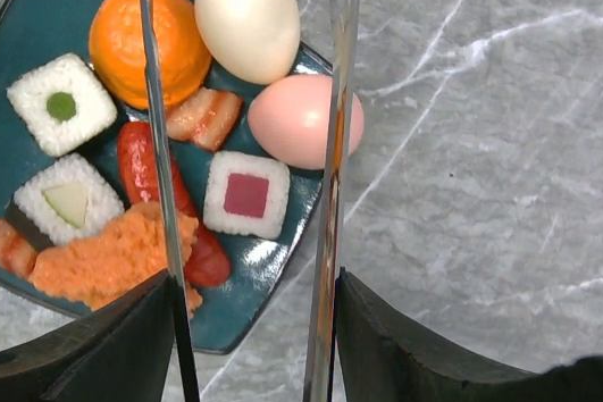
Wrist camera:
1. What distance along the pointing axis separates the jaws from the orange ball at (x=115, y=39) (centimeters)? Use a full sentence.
Counting only the direction the gripper points, the orange ball at (x=115, y=39) is ahead of the jaw tips by 11.8 centimeters.
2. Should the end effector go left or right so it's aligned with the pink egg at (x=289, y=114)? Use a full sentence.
To bring the tool in line with the pink egg at (x=289, y=114), nudge it right.
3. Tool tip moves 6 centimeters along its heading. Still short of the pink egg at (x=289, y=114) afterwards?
yes
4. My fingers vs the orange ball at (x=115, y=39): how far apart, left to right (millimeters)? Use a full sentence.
Measured sideways from the fingers, the position of the orange ball at (x=115, y=39) is 68 millimeters left.
